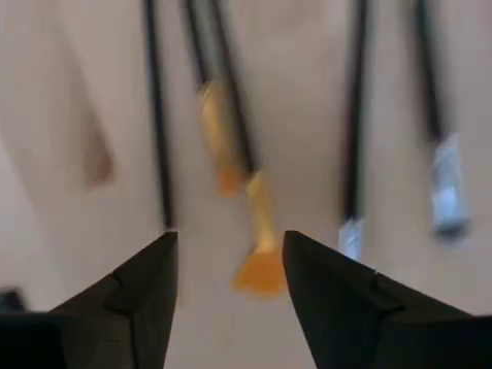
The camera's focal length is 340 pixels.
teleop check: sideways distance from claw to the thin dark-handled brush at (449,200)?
right 8.1 centimeters
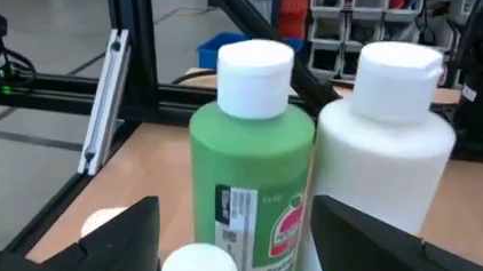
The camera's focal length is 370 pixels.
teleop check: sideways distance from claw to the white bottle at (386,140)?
right 5.6 centimeters
